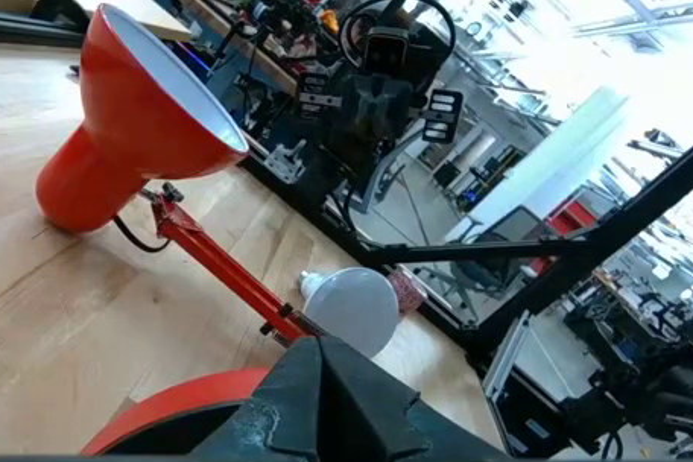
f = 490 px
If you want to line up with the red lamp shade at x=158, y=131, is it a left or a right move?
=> Left
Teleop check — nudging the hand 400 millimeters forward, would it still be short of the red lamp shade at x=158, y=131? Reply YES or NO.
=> NO
